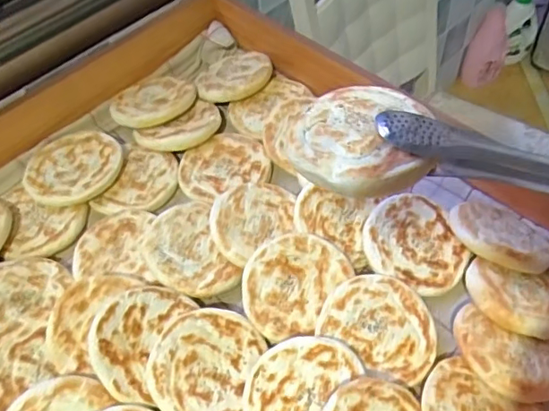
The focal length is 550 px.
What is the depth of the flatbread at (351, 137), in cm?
43.6
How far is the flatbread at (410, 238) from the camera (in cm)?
64.4
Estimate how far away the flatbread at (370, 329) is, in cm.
58.8
